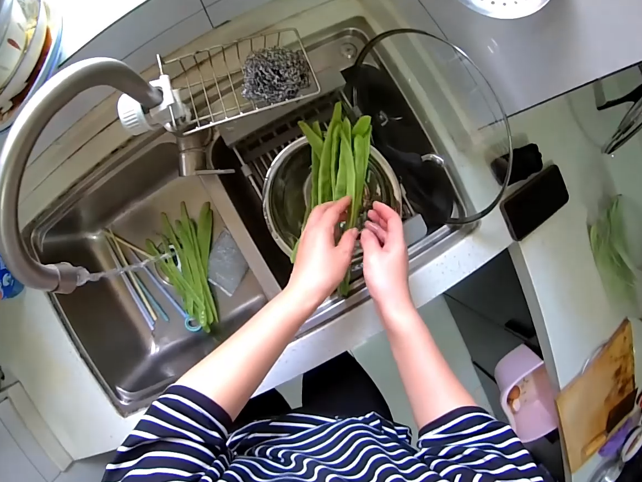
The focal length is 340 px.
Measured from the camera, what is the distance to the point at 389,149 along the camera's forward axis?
476 mm

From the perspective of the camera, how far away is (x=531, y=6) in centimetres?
19.8

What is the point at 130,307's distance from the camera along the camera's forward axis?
27.01 inches

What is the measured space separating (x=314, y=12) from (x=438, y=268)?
0.470m

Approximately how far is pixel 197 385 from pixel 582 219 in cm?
70.6

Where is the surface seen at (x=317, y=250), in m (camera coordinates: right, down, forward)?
(-0.004, 0.011, 0.385)

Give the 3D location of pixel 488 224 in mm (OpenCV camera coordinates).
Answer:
(281, -24, 516)

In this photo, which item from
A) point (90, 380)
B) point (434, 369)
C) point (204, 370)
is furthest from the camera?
point (90, 380)

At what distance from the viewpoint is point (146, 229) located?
692 millimetres

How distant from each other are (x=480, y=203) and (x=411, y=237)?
0.437 ft

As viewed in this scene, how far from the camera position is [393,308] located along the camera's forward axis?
36.8 cm

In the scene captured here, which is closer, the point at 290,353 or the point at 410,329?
the point at 410,329

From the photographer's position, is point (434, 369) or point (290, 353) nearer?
point (434, 369)

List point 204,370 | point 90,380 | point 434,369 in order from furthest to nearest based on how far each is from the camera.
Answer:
point 90,380 → point 434,369 → point 204,370

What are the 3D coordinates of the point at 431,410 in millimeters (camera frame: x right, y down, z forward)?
(129, 198, 343)

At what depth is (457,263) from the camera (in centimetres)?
52.5

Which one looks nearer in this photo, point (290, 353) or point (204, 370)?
point (204, 370)

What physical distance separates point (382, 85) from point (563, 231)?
0.439 metres

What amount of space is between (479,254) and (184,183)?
1.980 feet

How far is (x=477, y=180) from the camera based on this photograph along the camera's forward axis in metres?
0.514

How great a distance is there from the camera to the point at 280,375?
513 millimetres

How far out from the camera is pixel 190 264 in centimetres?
69.3

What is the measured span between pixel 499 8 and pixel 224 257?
64.0cm
